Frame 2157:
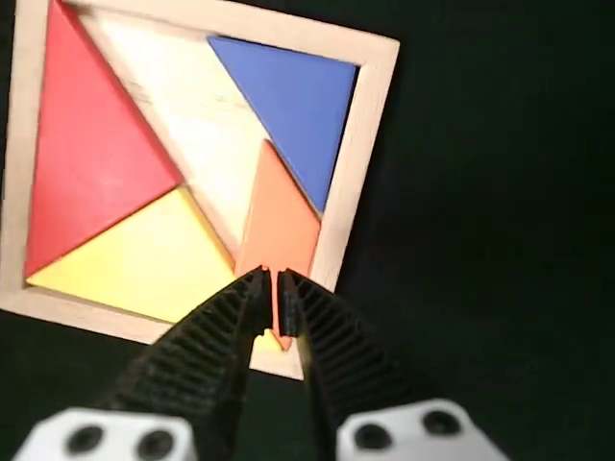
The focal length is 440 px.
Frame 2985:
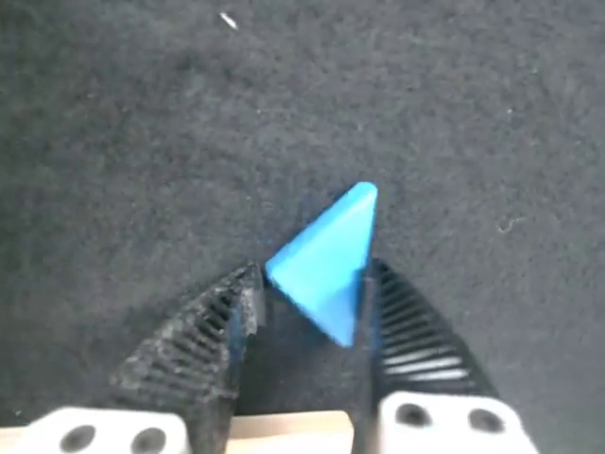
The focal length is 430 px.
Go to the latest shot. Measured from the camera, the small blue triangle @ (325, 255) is 11.7 cm away.
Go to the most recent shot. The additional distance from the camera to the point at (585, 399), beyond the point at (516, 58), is 5.3 cm.
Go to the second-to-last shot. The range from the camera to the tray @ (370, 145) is 14.6 cm.
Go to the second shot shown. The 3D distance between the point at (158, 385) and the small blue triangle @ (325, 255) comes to 5.3 cm.
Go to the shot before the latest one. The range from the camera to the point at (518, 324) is 16.0 cm.
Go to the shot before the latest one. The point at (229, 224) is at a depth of 15.9 cm.
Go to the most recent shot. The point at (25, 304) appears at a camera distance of 10.8 cm.
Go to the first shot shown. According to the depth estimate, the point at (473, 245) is 15.5 cm from the camera.
